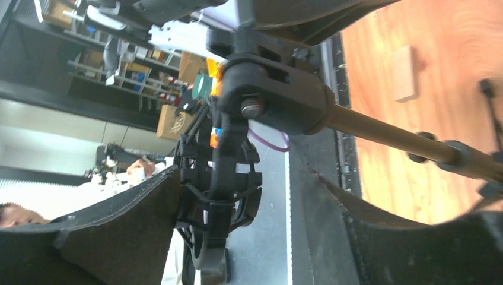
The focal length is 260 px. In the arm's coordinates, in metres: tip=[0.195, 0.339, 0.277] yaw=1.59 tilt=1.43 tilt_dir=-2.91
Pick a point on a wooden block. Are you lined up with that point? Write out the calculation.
Wooden block: at (406, 90)
Where the gripper would land, going straight down: (440, 213)
Offset right in the image ≈ 0.010 m, ignoring height (the point only appears left of the landing spot because of the viewpoint)
Offset up in the image ≈ 0.157 m
Image right, in the arm's axes = (cos(yaw), sin(yaw)) = (cos(1.59), sin(1.59)) = (-0.019, 1.000)
Image up, in the arm's axes = (-sin(yaw), cos(yaw)) = (-1.000, -0.019)
Move = offset right × image right + offset up × image up = 0.010 × (-0.019, 1.000) + 0.157 × (-1.000, -0.019) = (-0.157, 0.007) m
Goal = tip + move = (0.195, 0.339) + (-0.157, 0.007) = (0.038, 0.346) m
Distance to move = √((-0.157)² + 0.007²) = 0.157 m
Lined up (within 0.02 m)? 0.157 ≥ 0.02, so no
